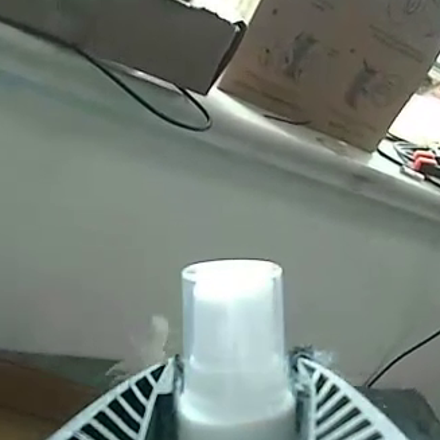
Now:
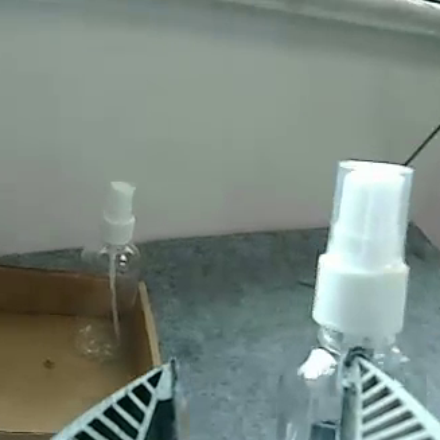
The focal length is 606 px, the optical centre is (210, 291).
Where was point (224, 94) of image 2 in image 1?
[269, 246]
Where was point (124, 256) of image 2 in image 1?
hidden
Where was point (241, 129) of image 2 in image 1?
hidden
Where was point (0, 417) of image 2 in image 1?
out of view
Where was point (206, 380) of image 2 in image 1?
out of view
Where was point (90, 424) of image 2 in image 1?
on the gripper
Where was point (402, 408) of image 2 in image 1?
on the gripper
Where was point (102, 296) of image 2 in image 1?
hidden
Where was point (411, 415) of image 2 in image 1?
on the gripper
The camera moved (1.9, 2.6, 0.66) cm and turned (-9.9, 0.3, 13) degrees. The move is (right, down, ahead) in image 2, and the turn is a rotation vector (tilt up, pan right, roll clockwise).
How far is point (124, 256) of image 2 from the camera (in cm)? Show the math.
Match in image 1: hidden, so can't triangulate
Depth: about 43.8 cm
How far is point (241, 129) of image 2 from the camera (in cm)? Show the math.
Match in image 1: hidden, so can't triangulate
Depth: about 57.6 cm
